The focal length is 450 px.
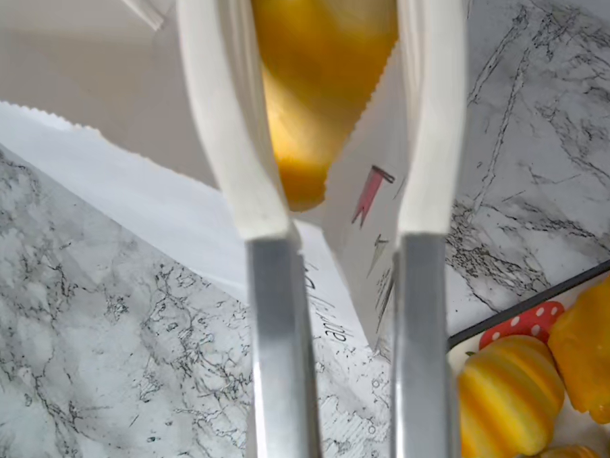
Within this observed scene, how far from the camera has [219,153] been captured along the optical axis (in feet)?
0.244

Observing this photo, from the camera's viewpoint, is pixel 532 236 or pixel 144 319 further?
pixel 144 319

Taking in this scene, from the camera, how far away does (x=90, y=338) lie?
0.397 m

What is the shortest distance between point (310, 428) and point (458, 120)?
0.048 m

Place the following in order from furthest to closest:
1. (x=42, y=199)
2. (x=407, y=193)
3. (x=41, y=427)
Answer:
(x=42, y=199)
(x=41, y=427)
(x=407, y=193)

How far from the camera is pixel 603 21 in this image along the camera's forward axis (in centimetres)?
39.6

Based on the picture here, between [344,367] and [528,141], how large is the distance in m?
0.239

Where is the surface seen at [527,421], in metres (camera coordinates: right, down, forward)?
(0.140, 0.113, 0.263)

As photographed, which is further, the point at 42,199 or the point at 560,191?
the point at 42,199

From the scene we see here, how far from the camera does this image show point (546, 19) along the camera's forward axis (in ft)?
1.343

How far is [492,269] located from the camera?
13.58 inches

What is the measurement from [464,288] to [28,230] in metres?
0.386

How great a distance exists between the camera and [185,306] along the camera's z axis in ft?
1.277

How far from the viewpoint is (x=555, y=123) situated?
0.374 metres

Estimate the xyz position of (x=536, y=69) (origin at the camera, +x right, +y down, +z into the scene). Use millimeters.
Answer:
(213, -137, 395)

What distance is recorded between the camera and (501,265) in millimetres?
345

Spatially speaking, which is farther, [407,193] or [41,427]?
[41,427]

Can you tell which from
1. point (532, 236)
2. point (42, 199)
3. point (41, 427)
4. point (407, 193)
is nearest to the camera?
point (407, 193)

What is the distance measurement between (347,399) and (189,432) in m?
0.122

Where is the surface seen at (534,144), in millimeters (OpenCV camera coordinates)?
(200, -68, 371)

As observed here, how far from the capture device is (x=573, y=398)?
0.912ft

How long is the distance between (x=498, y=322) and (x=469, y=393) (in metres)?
0.061

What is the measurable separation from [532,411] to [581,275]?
11.2cm
